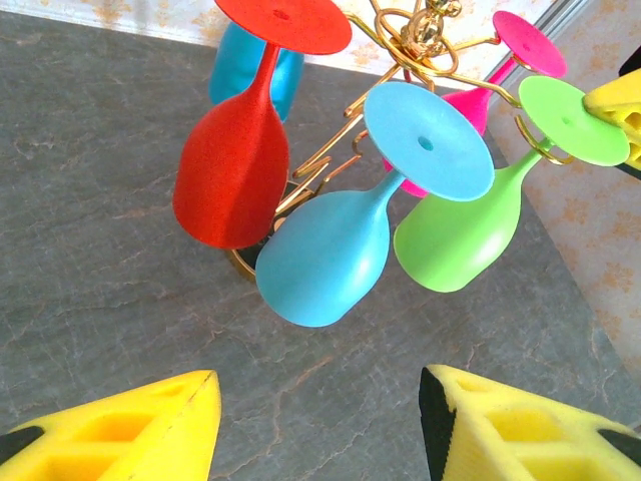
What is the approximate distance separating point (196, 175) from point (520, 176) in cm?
22.3

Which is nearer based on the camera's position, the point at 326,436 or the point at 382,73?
the point at 326,436

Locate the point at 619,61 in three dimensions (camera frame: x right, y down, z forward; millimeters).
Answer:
(539, -319, 693)

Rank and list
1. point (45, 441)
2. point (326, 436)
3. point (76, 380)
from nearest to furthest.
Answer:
1. point (45, 441)
2. point (76, 380)
3. point (326, 436)

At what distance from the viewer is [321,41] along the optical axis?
0.638 feet

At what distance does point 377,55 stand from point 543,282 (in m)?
0.51

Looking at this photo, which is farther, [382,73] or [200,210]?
[382,73]

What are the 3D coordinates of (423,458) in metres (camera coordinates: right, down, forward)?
(0.120, 0.243, 0.437)

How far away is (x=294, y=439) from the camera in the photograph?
39.4 cm

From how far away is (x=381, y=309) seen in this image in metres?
0.51

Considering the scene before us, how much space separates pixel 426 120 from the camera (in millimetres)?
203

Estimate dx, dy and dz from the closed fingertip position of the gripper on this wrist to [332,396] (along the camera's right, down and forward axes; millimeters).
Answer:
(17, 135, 337)

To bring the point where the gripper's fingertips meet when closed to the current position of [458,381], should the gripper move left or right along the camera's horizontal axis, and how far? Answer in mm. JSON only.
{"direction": "right", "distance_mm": 28}

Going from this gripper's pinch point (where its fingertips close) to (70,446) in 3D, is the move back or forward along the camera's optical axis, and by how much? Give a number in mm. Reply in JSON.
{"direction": "back", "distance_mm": 33}

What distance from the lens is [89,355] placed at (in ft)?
1.18

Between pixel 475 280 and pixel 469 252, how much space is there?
332 millimetres

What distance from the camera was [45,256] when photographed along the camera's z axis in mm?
383

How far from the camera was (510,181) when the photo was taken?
278mm

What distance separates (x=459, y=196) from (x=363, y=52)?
649 mm

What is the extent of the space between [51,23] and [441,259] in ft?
1.93

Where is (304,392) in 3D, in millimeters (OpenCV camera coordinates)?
(-11, 161, 421)

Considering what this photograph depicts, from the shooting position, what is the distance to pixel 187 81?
57.2cm

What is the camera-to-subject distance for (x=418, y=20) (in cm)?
25.4

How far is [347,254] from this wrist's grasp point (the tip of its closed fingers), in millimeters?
152

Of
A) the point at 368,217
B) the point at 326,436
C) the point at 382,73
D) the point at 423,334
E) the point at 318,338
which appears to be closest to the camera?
the point at 368,217

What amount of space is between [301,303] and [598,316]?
0.72 m

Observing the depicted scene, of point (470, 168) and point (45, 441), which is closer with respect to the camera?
point (45, 441)
